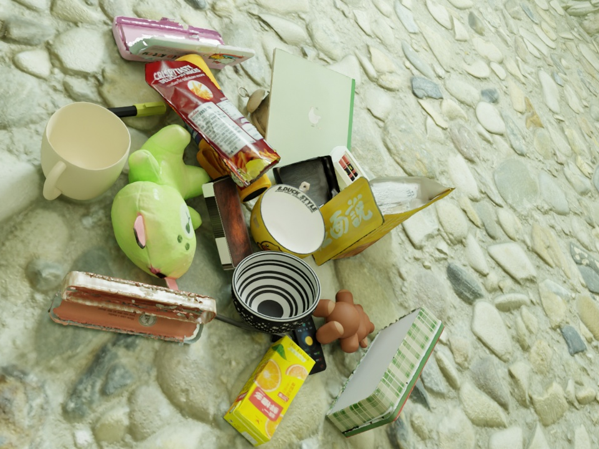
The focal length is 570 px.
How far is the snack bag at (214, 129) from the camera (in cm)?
79.1
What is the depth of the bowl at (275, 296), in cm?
78.6
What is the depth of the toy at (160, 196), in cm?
73.7
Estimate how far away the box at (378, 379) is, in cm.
82.4
